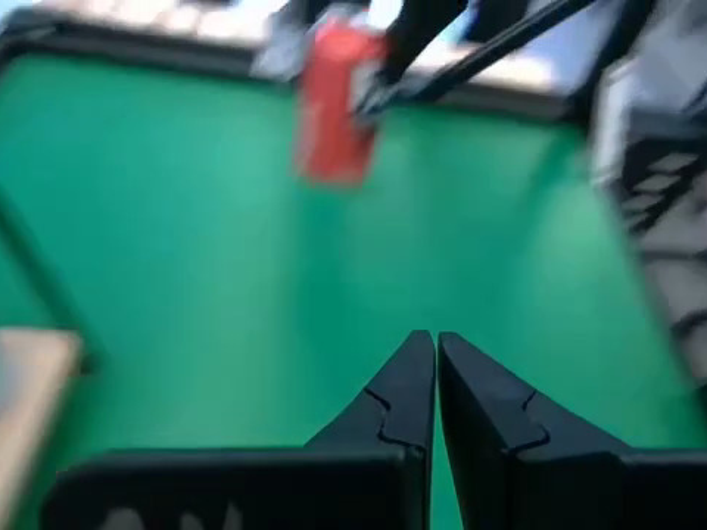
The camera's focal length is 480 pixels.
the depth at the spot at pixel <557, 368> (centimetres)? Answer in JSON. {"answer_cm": 41.3}
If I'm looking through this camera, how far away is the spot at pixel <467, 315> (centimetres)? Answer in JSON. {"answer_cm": 44.0}
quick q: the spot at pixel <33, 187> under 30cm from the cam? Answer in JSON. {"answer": false}
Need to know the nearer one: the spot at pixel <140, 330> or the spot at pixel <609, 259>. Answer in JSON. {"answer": "spot at pixel <140, 330>"}
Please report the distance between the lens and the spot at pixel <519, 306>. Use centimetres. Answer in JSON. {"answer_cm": 45.3}
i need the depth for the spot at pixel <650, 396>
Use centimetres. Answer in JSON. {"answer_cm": 40.7}
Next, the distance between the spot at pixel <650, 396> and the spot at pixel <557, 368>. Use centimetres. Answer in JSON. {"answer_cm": 8.9}
